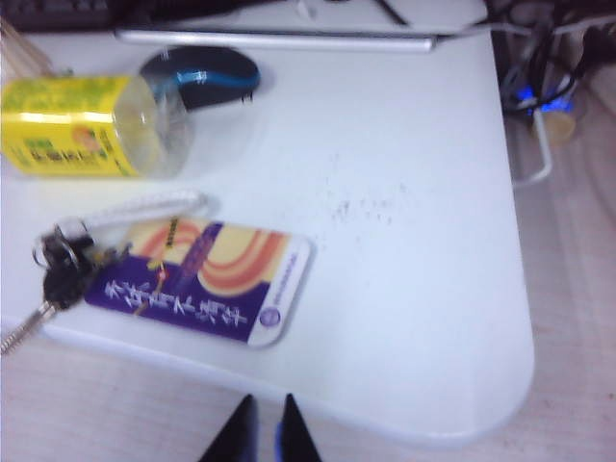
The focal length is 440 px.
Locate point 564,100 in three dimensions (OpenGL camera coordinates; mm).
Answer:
(223, 115, -390)

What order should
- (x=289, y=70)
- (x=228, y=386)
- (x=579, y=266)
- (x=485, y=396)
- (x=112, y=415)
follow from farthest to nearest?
1. (x=289, y=70)
2. (x=579, y=266)
3. (x=112, y=415)
4. (x=228, y=386)
5. (x=485, y=396)

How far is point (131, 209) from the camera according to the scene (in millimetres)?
260

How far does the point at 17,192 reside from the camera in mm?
301

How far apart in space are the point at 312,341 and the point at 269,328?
21 mm

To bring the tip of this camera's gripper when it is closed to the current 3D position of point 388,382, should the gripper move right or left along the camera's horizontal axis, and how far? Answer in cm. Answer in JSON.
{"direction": "right", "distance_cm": 4.2}

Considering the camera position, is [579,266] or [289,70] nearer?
[579,266]

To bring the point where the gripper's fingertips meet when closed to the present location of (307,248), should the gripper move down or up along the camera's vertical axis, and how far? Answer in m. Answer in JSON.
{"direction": "up", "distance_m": 0.027}

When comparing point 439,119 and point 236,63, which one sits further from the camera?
point 236,63

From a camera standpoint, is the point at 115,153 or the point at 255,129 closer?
the point at 115,153

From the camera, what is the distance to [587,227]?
0.312 m

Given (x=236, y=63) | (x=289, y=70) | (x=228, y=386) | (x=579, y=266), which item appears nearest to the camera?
(x=228, y=386)

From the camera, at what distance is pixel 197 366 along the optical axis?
0.682ft

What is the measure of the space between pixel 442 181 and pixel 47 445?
276 mm

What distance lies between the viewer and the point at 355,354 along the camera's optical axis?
0.203 meters

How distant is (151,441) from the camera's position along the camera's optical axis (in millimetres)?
242

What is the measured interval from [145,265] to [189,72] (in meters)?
0.160

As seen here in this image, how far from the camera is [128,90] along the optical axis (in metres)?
0.267

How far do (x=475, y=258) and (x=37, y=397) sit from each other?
26.8 centimetres

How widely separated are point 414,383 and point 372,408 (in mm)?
22

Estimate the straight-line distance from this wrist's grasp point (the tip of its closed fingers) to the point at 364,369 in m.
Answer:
0.111

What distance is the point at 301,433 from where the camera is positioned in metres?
0.083

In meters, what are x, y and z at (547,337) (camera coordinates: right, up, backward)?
(0.139, -0.064, -0.262)

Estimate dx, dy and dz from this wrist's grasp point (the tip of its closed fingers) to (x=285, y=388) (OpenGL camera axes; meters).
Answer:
(-0.004, -0.034, -0.100)

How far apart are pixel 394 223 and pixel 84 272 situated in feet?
0.558

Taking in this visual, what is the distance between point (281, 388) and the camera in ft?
0.644

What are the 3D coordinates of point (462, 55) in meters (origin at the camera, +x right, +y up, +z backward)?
(0.124, 0.146, -0.368)
